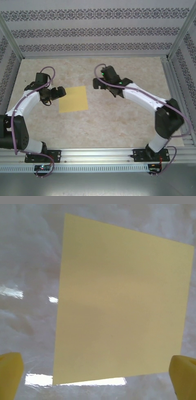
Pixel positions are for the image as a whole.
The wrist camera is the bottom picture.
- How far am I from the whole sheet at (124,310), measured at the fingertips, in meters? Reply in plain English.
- The straight-line distance between the gripper tips and the whole sheet at (124,310) is 0.120 meters.
